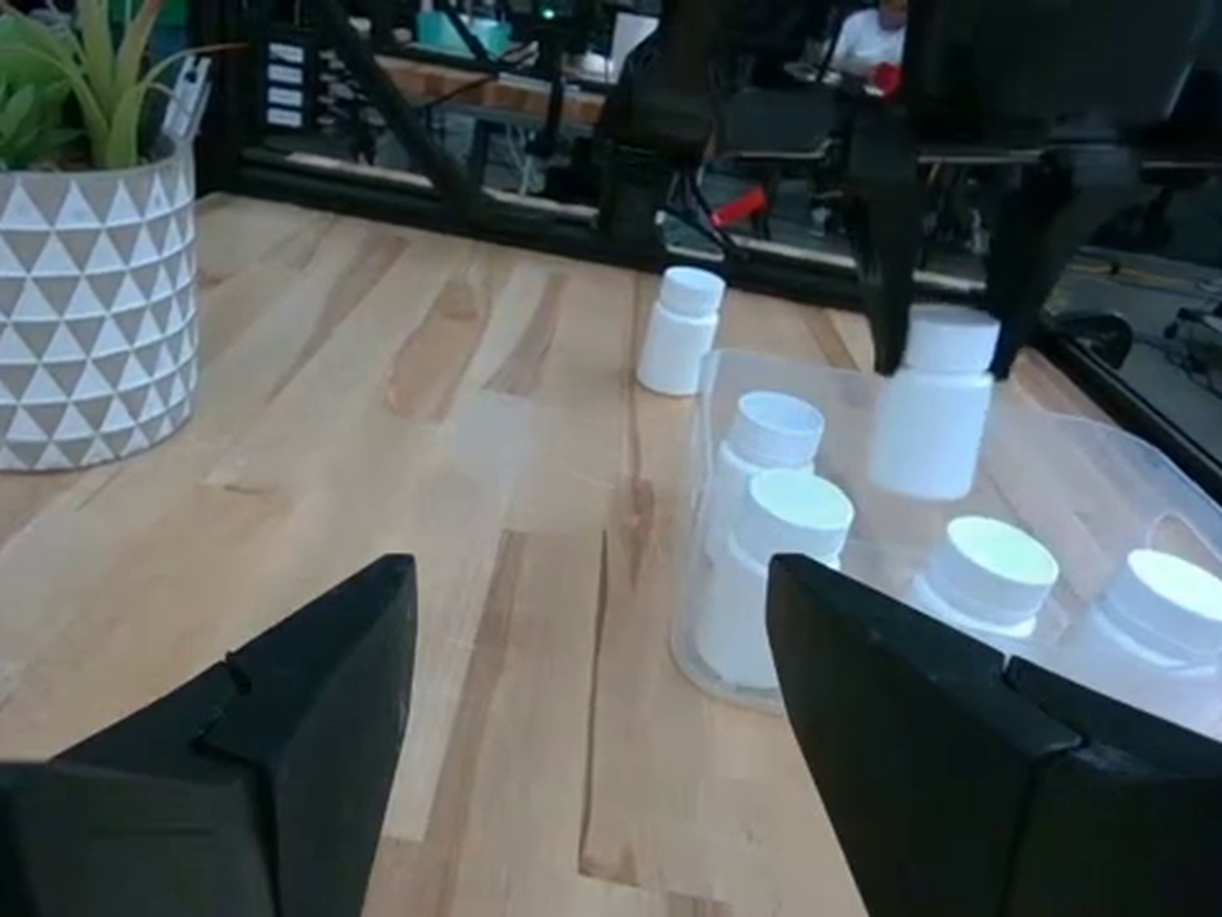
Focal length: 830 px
1. The white pill bottle at (931, 405) — real length? Tell me briefly.
Best guess, 0.074 m.
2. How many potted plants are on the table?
There is one potted plant on the table.
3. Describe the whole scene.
White bottles stand on a wooden table, most of them in or over a clear plastic container, and a black gripper in the background is holding one of them. A plant in a patterned pot sits on the left, and two dark gripper fingers reach in from the bottom of the view. Behind the table is a cluttered workspace with a person in a white shirt.
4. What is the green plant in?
A triangle-patterned pot
